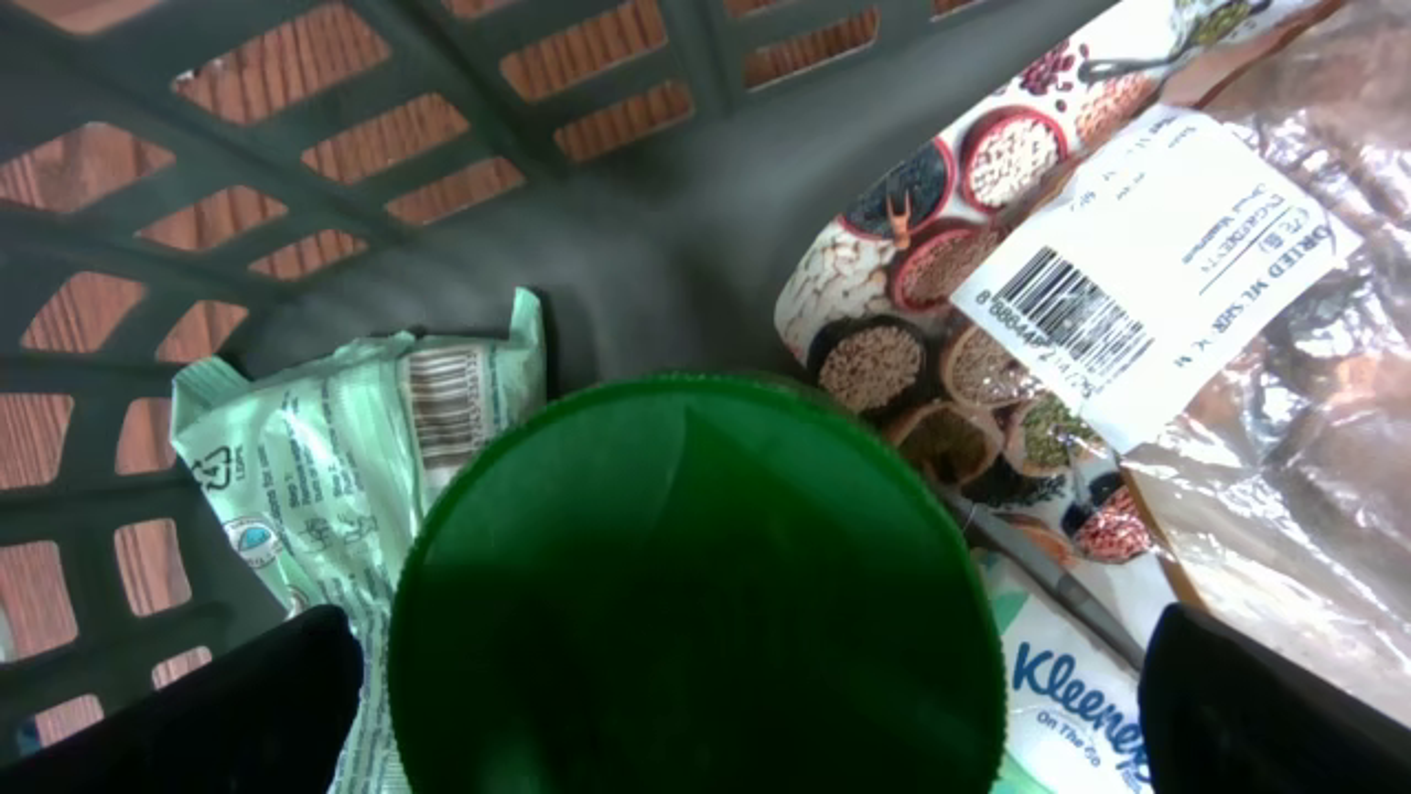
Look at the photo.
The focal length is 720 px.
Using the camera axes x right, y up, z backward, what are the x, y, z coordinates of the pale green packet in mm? (-75, -10, -142)
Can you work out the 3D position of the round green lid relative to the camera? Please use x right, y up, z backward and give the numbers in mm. (-2, -21, -75)
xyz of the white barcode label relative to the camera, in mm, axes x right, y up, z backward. (66, 22, -119)
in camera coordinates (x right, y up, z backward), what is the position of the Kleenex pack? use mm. (63, -52, -121)
